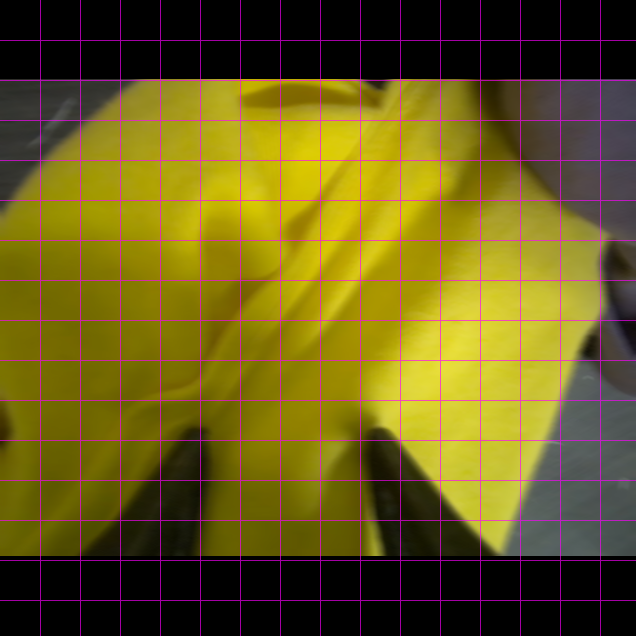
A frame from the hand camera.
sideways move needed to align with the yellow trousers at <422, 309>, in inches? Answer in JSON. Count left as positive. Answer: {"left_in": -1.8}
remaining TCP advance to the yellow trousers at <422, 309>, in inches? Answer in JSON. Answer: {"answer_in": 0.7}
